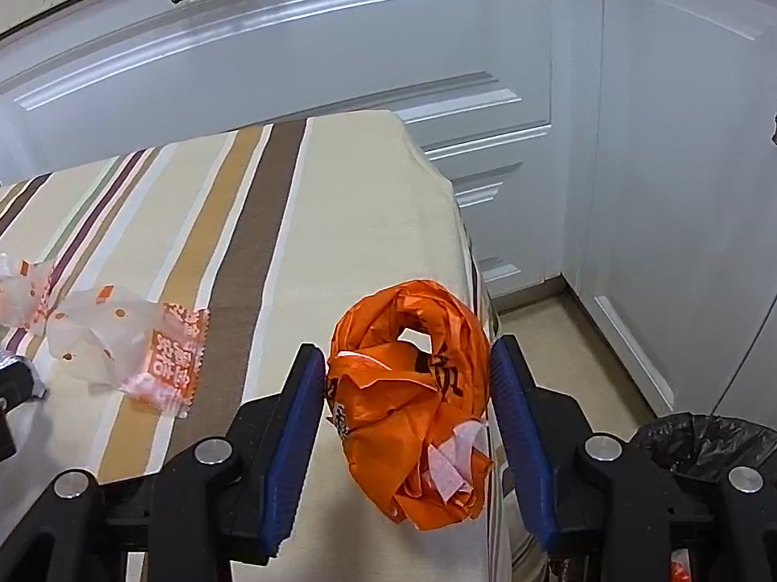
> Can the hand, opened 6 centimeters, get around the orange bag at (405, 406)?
Yep.
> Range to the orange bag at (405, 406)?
From the viewpoint of this photo, the orange bag at (405, 406) is 4.0 inches away.
